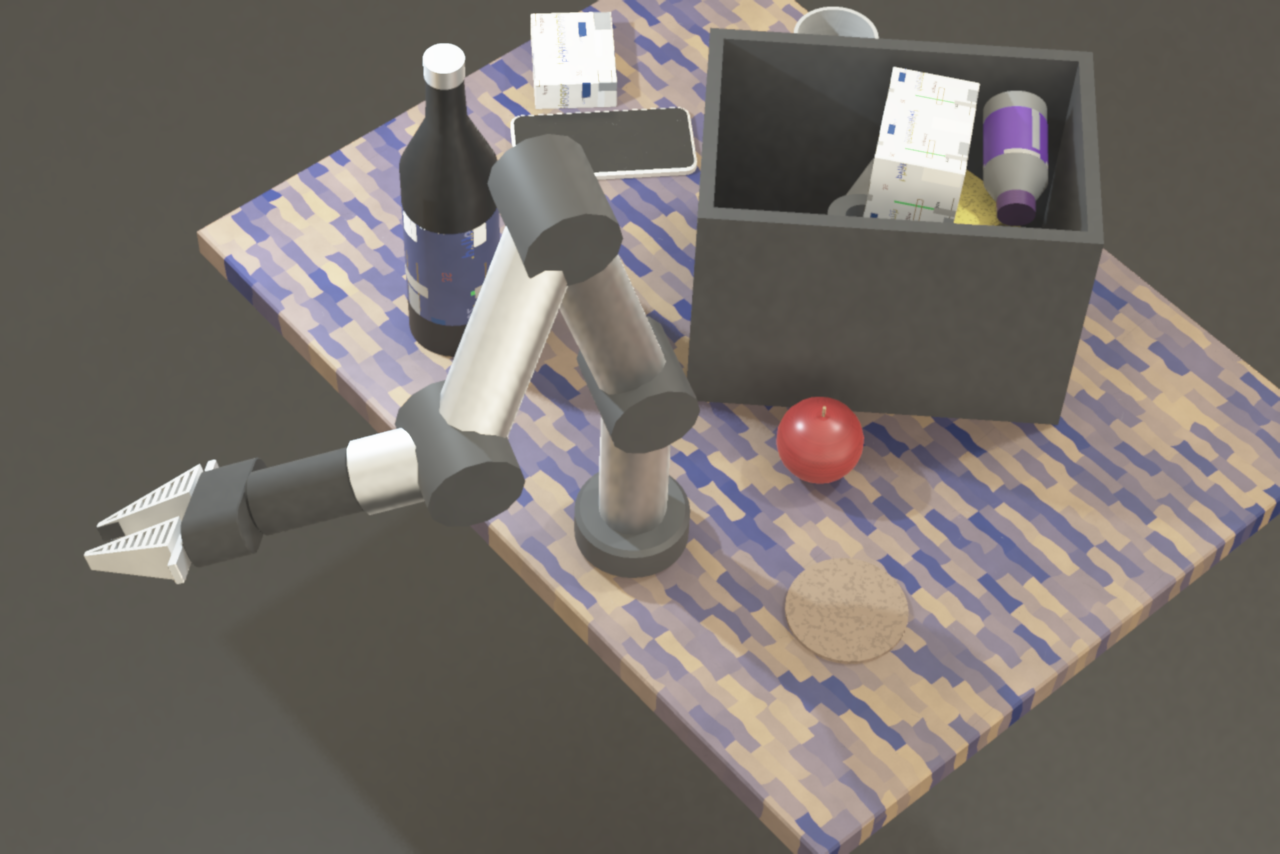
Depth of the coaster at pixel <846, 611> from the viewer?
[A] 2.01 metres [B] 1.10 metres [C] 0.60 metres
A
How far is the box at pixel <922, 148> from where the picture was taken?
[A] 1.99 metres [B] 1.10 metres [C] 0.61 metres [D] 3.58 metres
A
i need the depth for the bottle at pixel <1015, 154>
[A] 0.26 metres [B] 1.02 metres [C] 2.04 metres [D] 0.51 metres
C
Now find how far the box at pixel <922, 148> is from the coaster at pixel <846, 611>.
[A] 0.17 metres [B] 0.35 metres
B
